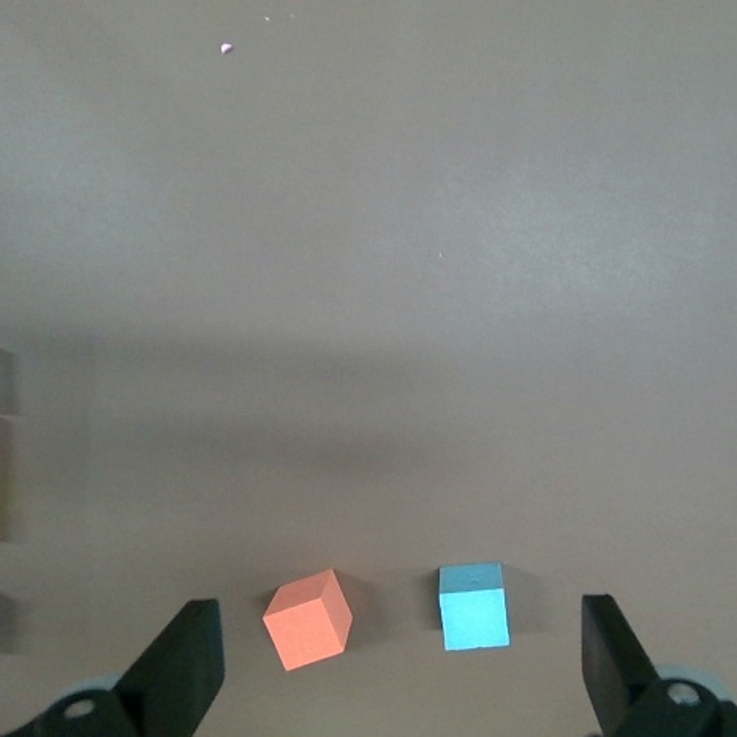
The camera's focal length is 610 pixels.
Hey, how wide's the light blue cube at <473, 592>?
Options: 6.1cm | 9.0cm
6.1cm
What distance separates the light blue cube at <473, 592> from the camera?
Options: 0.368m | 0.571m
0.571m
